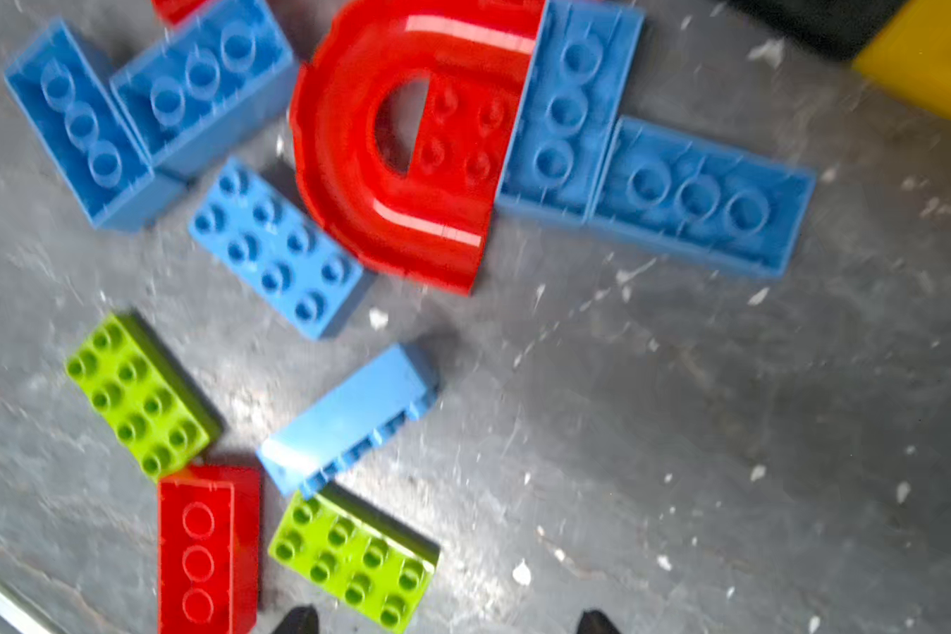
Tearing strips off a print of this image starting at its top, which of the blue brick at x=588, y=29 or the green brick at x=118, y=367 is torn away first?
Answer:
the blue brick
Were the green brick at x=118, y=367 and the blue brick at x=588, y=29 swapped, would the camera then see the blue brick at x=588, y=29 to the right or left of the green brick at x=118, y=367?
Answer:
left
Drawing a vertical divider line midway between the green brick at x=118, y=367 and the blue brick at x=588, y=29, which side of it is the green brick at x=118, y=367 on, right or left?
Answer:
left
